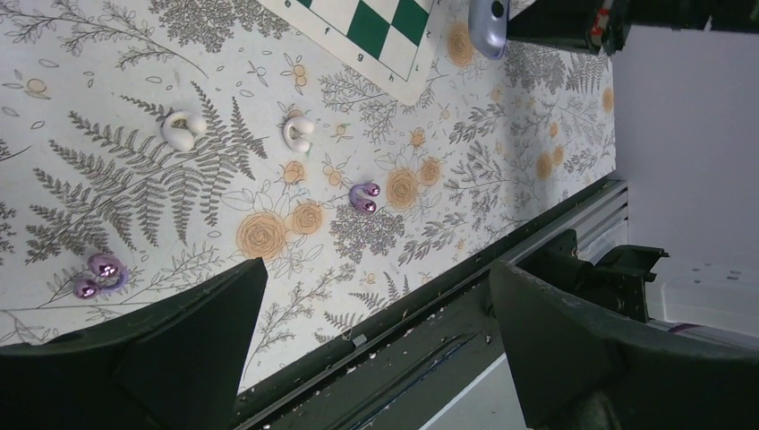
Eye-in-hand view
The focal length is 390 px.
- If you crop this photo from the top edge downward, is the white earbud at (177,136) the last of the two to be cut away, compared with the purple earbud at (364,205)?
[1] no [2] yes
- 1
- Which way would a fan aimed from the white earbud at (177,136) at the purple earbud at (364,205) push the air, right or left as seen by the camera?
[1] right [2] left
- 1
- Moving leftward in the image from the purple earbud at (364,205), is the gripper heading away from or toward the white earbud at (177,136)?
[1] away from [2] toward
- 2
